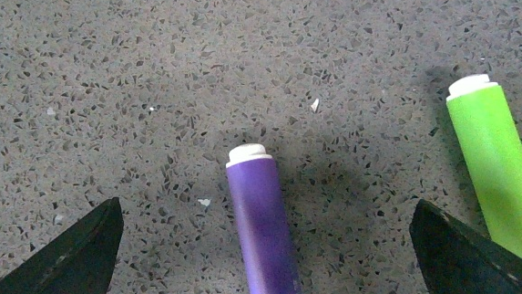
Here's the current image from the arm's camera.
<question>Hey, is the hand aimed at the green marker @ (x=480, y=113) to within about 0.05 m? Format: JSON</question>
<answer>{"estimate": false}</answer>
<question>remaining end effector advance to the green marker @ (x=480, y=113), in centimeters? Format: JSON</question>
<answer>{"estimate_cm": 2.2}</answer>
